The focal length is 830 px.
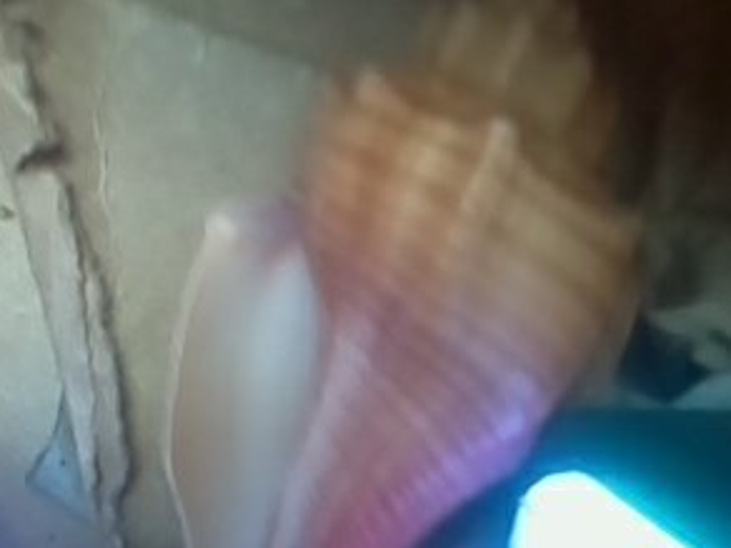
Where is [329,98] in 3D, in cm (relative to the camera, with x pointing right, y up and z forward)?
(-0.3, 1.9, 8.9)

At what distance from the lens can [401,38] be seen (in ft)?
0.30

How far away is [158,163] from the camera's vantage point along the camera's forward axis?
0.272ft

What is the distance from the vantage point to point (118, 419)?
0.08 m

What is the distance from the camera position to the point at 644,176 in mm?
95

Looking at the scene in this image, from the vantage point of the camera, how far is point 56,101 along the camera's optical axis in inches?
3.15

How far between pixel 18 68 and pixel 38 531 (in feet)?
0.15

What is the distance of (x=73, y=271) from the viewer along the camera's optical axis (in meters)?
0.08

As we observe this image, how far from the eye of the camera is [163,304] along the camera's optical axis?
8.2cm

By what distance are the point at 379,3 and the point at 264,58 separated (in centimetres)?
1.5

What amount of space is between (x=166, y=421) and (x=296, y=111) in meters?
0.04

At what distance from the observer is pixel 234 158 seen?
8.5 cm

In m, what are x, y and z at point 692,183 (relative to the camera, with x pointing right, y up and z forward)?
(0.035, 0.010, 0.095)

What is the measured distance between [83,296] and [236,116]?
0.081ft

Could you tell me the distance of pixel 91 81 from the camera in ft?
0.27

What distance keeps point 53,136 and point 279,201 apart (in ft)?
0.08

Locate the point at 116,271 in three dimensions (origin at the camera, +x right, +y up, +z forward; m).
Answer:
(-0.025, 0.000, 0.081)

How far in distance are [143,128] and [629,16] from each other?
54 mm
